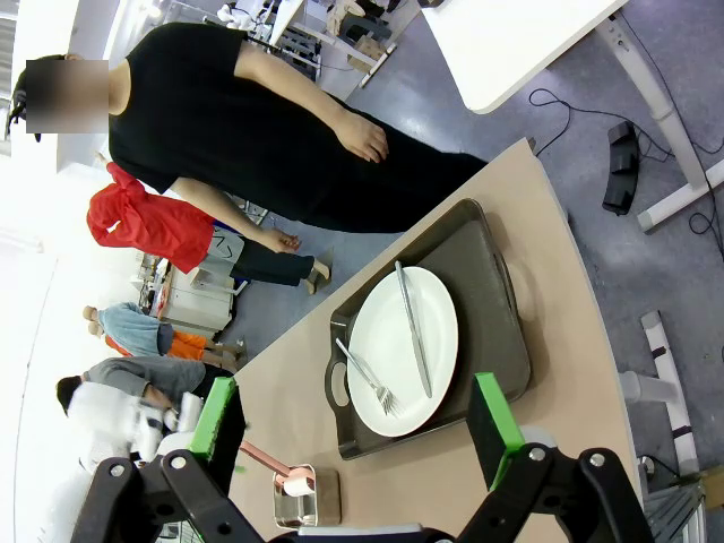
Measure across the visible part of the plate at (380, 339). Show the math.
Real size ≈ 25.5 cm
Opposite edges: (397, 435), (408, 267)
Size in pixels = √((408 − 397)² + (435 − 267)²) = 168 px
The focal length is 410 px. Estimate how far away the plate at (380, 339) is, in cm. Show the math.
Distance = focal length × real size ÷ size in pixels = 410 × 25.5 ÷ 168 = 62.2 cm
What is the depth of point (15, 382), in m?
3.433
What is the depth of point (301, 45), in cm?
405.3
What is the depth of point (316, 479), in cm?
64.8
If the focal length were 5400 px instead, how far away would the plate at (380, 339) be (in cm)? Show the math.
Distance = focal length × real size ÷ size in pixels = 5400 × 25.5 ÷ 168 = 819.6 cm
